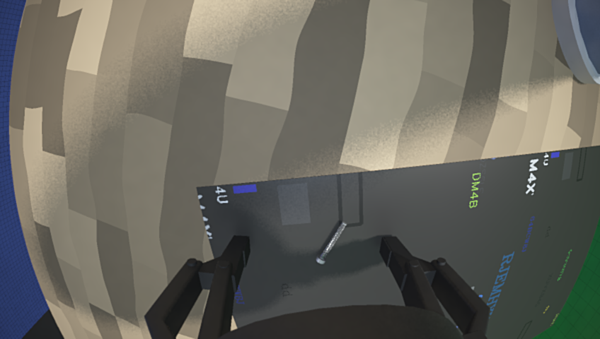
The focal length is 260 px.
[request] How far is it from the bolt at (330, 244) over to the spot at pixel (262, 272)?
Options: 0.017 meters | 0.028 meters | 0.045 meters
[reply] 0.045 meters
[request] How far off is the spot at pixel (106, 187) from the spot at pixel (168, 249)?
Options: 0.016 meters | 0.009 meters | 0.030 meters | 0.056 meters
[reply] 0.056 meters
[request] Camera-to-bolt at (330, 244) range?
Options: 0.035 meters | 0.068 meters | 0.018 meters | 0.134 meters
[reply] 0.134 meters
[request] Camera distance of the spot at pixel (262, 272)?
Options: 0.314 meters | 0.065 meters | 0.143 meters | 0.686 meters
[reply] 0.143 meters
[request] From the camera's point of view, is the spot at pixel (535, 224) or the spot at pixel (252, 66) farther away?
Options: the spot at pixel (252, 66) | the spot at pixel (535, 224)
[reply] the spot at pixel (535, 224)
